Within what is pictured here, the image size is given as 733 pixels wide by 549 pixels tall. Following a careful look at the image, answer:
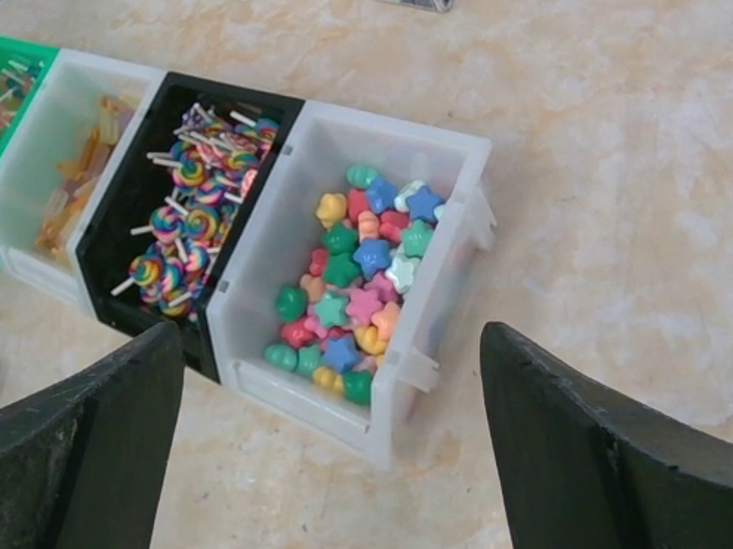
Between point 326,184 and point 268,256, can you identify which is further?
point 326,184

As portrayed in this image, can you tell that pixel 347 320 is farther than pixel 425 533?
Yes

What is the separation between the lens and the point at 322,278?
0.406 meters

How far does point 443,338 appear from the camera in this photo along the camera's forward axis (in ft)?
1.293

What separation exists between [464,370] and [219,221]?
0.648 feet

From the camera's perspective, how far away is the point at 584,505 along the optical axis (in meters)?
0.089

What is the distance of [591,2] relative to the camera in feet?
1.399

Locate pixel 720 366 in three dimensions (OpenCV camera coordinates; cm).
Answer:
(18.3, 4.7, 33.7)

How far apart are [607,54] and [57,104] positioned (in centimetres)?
40.9

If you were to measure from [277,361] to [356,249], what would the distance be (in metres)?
0.087

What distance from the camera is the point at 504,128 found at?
16.61 inches

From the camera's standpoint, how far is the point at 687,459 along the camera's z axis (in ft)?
0.249

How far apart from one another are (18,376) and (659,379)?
46.8cm

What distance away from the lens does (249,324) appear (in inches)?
15.43

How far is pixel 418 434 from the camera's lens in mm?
383

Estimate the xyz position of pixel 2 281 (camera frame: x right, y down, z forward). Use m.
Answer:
(-0.320, 0.007, 0.551)

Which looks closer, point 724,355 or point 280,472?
point 724,355

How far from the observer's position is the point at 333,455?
39.7cm

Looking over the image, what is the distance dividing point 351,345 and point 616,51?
25.3cm

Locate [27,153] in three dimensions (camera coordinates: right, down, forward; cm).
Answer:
(-26.4, -9.4, 48.5)

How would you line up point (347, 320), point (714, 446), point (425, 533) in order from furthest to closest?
point (347, 320), point (425, 533), point (714, 446)

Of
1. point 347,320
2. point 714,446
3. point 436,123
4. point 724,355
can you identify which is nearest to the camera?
point 714,446

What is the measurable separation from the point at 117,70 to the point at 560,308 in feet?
1.160
